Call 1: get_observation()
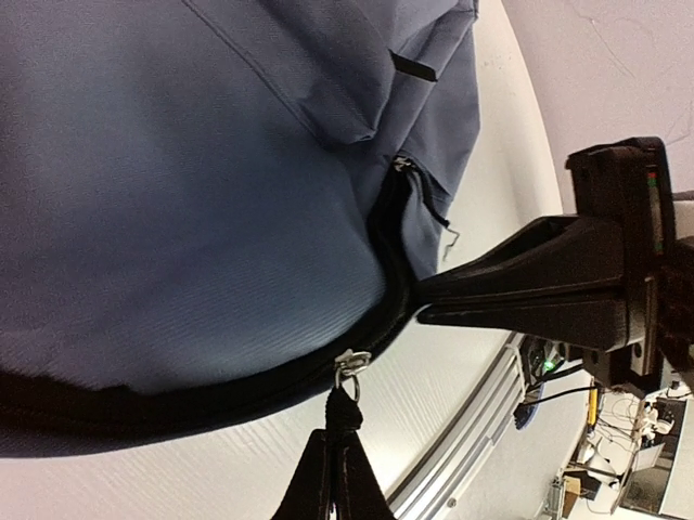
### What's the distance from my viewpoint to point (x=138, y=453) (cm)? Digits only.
15.5

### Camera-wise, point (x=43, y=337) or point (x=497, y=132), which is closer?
point (x=43, y=337)

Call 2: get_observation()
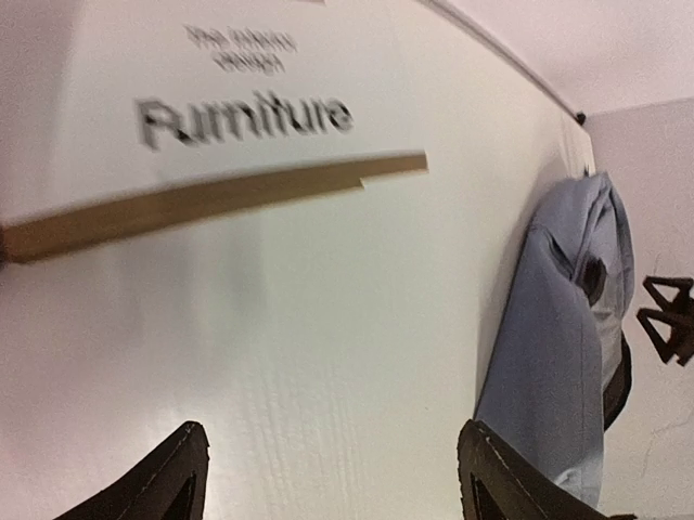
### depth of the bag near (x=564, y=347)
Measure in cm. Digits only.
23.6

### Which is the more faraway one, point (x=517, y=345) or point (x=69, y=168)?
point (x=517, y=345)

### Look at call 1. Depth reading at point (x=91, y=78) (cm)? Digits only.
12.7

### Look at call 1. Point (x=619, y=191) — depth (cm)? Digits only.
10.2

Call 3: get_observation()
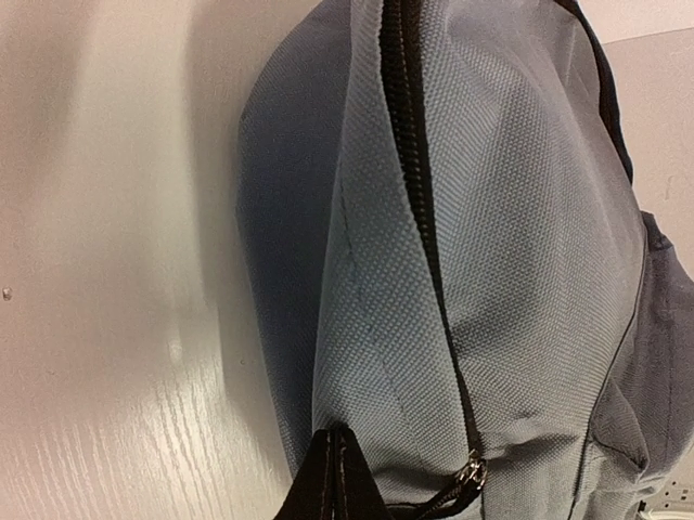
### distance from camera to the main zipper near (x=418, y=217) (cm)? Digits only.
8.2

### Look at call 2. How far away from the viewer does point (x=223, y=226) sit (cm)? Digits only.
14.4

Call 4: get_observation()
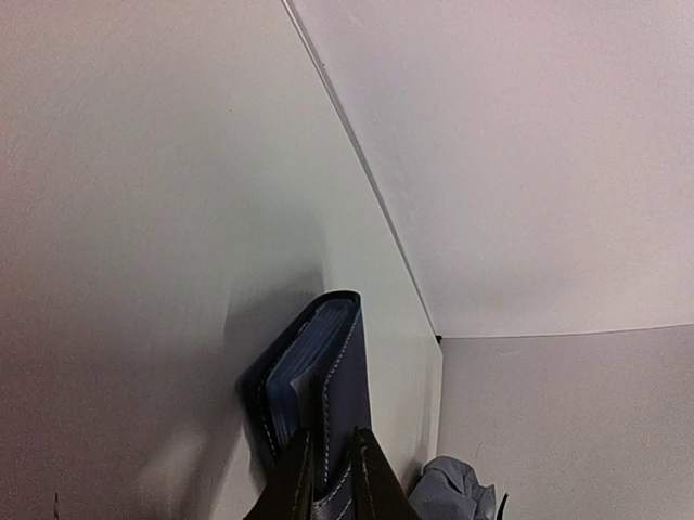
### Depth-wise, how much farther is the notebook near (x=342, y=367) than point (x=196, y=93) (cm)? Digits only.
2.6

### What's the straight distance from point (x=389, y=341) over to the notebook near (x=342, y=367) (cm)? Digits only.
19.4

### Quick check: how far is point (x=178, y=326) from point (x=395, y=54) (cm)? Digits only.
20.6

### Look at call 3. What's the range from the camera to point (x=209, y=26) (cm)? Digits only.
13.1

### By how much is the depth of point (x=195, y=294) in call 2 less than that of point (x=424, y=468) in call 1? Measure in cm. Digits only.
15.8

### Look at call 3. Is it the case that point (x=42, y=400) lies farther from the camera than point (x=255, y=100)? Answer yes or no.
no

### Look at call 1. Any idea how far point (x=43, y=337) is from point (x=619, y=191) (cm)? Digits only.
23.3

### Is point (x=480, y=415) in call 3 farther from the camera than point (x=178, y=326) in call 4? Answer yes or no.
yes

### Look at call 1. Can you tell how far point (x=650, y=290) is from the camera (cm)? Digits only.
10.2

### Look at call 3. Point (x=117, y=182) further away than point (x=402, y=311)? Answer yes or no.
yes

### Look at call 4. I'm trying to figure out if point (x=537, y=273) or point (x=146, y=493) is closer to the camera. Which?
point (x=146, y=493)

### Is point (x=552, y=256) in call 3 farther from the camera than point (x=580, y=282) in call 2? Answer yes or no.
no

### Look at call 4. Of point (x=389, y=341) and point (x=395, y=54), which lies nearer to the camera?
point (x=395, y=54)

